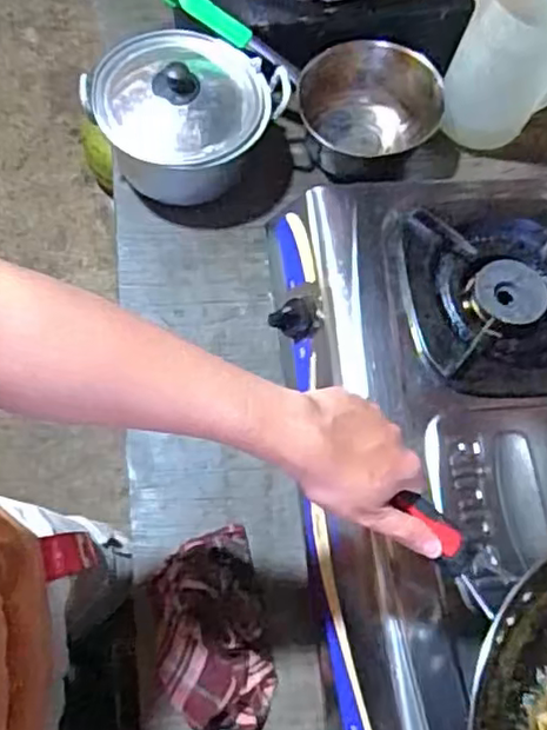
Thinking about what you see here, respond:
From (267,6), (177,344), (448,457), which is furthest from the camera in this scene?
(267,6)

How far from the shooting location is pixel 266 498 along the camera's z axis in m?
0.77

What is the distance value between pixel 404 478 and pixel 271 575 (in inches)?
11.14

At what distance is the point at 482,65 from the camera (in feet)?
2.82

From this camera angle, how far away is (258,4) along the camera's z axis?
85.0cm

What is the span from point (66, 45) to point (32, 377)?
1656 mm

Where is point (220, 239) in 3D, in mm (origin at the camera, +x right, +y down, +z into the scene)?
(-68, -159, 882)

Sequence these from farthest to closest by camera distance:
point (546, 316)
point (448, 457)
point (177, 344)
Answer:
point (546, 316), point (448, 457), point (177, 344)

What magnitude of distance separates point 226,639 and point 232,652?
12 millimetres

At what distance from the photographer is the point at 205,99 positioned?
0.79m

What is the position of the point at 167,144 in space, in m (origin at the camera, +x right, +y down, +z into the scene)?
(-0.122, -0.253, 0.790)

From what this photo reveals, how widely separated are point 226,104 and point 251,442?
49.2 cm

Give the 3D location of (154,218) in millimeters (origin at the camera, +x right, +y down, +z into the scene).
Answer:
(-152, -187, 879)

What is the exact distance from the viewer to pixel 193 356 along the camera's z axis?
43.9 centimetres

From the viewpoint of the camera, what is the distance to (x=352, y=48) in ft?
2.97

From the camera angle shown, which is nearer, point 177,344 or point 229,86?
point 177,344

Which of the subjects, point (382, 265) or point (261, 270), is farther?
point (261, 270)

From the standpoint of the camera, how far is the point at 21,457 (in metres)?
1.41

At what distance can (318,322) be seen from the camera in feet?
2.49

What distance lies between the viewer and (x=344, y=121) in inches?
37.78

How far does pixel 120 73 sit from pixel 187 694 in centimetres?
67.9

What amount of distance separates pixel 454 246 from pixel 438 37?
0.33 meters
